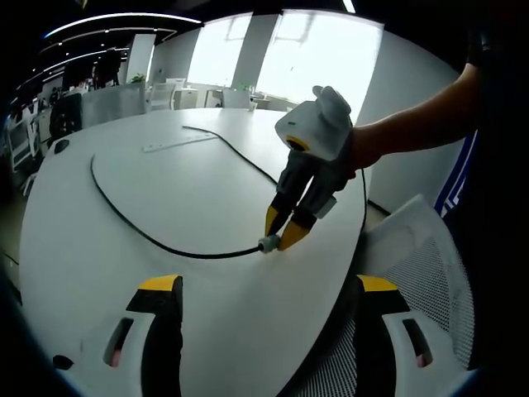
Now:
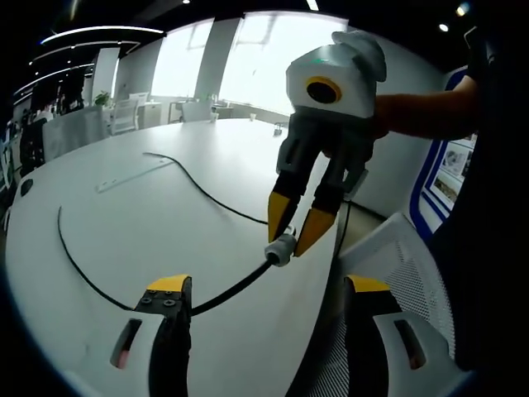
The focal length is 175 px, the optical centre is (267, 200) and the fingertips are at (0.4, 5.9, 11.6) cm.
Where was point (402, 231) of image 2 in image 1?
[425, 214]
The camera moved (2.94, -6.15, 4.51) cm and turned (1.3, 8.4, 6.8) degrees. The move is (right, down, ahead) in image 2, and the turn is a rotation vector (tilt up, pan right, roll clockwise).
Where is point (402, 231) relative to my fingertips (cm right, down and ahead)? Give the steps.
In image 1: (425, 214)
Lens distortion: too large to triangulate
Depth ≈ 23.9 cm
Right of the camera ≈ 24.2 cm
Down from the camera ≈ 5.6 cm
From the fingertips = (right, down, depth) − fingertips = (24.2, 5.6, 23.9) − (0.4, 5.9, 11.6) = (23.8, -0.3, 12.3) cm
Between the fingers? no
